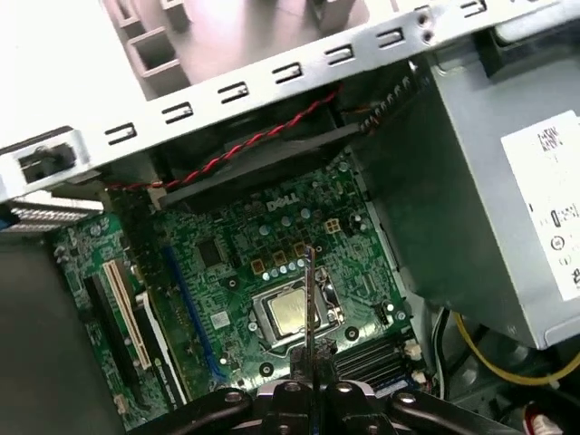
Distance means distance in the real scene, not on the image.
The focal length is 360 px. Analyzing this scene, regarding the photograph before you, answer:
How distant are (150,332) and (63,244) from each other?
125mm

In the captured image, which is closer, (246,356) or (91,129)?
(91,129)

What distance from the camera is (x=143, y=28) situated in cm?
28.2

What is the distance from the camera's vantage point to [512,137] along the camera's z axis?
0.158 metres

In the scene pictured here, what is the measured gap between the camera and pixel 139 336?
0.269 meters

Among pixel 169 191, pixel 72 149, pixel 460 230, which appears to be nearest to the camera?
pixel 72 149

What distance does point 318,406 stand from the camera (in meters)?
0.118

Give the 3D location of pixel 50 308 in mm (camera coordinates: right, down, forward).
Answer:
(-170, 61, 253)

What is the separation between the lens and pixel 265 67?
135 millimetres

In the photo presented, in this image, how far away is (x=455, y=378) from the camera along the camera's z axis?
0.312m

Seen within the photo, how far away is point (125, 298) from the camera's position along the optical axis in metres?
0.269

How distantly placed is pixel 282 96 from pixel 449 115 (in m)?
0.076

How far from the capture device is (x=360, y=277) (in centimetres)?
29.7

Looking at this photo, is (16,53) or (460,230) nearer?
(460,230)

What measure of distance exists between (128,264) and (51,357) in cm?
7.8

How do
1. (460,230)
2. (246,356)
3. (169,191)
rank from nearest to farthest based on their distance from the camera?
(169,191) < (460,230) < (246,356)

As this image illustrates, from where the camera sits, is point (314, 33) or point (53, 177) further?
point (314, 33)

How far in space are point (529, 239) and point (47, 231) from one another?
31.0cm

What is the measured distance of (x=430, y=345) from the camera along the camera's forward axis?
1.011 ft

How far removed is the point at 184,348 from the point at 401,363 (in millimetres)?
171

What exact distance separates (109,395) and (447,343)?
28.3cm

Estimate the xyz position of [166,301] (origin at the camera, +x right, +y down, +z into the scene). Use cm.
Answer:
(-8.0, 5.2, 23.6)

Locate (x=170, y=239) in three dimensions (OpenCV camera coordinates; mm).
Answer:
(-94, 14, 287)
